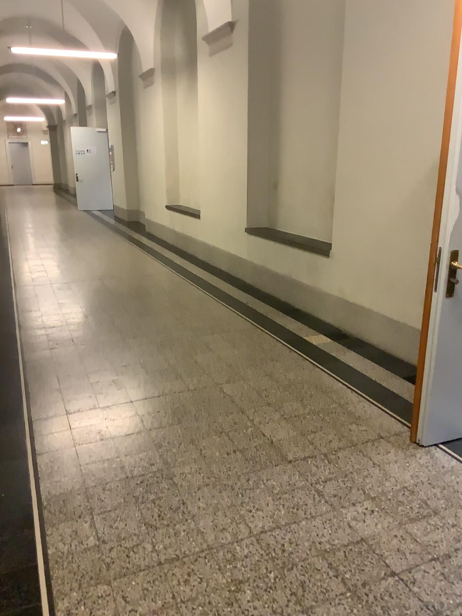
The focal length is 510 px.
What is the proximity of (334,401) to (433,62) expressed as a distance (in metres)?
2.30

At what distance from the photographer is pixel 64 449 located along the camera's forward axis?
272cm

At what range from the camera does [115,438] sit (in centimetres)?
284

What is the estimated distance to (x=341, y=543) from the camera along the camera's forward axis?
2.08 meters

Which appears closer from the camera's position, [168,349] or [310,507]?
[310,507]

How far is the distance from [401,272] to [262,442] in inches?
73.3

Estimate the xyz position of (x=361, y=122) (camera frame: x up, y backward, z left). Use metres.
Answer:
(1.44, -4.12, -1.06)

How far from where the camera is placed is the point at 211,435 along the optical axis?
2871mm

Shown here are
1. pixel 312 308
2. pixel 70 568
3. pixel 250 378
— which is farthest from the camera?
pixel 312 308

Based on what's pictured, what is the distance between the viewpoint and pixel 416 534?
213cm

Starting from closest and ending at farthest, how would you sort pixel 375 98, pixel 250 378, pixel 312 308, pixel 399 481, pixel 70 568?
pixel 70 568
pixel 399 481
pixel 250 378
pixel 375 98
pixel 312 308

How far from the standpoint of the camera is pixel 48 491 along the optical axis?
2398 mm

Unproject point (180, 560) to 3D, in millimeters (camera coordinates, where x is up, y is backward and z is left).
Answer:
(-1009, -1985, 193)

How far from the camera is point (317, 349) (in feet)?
13.8

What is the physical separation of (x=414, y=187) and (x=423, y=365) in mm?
1552

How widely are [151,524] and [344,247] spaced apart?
10.1 feet

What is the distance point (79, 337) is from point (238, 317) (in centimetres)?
150

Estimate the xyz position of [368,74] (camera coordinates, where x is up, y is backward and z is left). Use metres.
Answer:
(1.77, -3.98, -1.08)

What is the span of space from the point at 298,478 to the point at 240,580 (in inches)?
27.0

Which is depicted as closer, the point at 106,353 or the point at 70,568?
the point at 70,568

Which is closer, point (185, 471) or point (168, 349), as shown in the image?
point (185, 471)

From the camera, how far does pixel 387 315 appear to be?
13.5 ft

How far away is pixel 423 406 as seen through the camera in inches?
106
